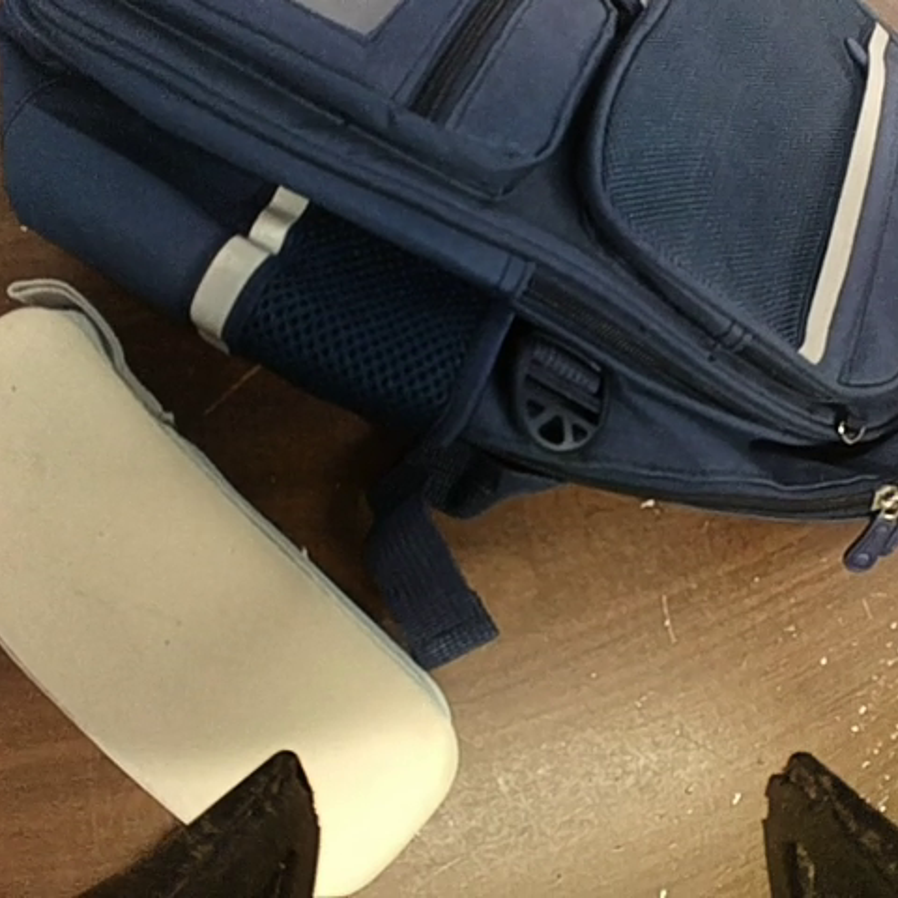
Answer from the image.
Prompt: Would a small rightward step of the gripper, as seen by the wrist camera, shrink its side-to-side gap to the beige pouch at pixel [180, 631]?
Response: no

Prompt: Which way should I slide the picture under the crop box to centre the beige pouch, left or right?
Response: right

